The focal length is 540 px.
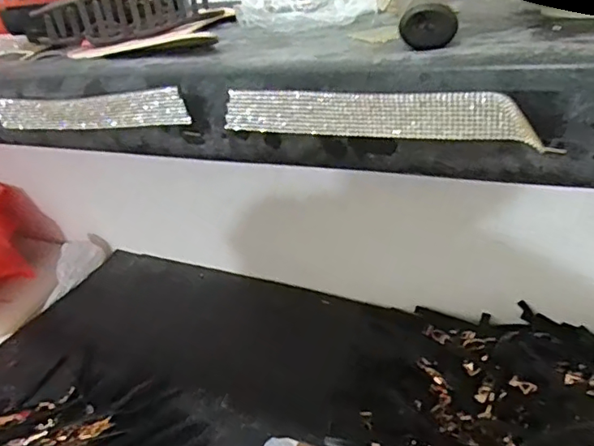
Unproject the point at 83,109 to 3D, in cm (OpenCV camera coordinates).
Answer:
(-12.6, -6.7, 32.5)

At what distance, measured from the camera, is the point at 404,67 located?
0.23m

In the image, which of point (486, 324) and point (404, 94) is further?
point (486, 324)

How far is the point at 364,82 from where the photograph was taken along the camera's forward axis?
0.23 m

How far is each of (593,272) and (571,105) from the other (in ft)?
1.37

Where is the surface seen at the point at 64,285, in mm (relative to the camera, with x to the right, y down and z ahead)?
(-353, 94, 836)

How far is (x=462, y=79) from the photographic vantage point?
218 mm

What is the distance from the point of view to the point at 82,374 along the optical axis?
2.159 feet

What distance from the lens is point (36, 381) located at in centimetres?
67.3

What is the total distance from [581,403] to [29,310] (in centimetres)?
71.9

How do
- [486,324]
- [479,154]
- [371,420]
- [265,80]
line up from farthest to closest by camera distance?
[486,324] > [371,420] > [265,80] > [479,154]

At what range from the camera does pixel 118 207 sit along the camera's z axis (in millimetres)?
938

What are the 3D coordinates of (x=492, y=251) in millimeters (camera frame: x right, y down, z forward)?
(213, 31, 588)

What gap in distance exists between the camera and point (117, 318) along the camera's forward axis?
0.75 m

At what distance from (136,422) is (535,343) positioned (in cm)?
43.8

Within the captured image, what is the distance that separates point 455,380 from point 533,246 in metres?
0.16

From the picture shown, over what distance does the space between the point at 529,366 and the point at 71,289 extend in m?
0.65

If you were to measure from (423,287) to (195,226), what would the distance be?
1.367 ft

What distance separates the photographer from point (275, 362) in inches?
32.22

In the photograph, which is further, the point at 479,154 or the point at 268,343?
the point at 268,343

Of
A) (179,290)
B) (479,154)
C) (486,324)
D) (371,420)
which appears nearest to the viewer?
(479,154)

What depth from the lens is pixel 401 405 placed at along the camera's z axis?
54.2 centimetres

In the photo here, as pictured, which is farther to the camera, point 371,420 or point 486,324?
point 486,324
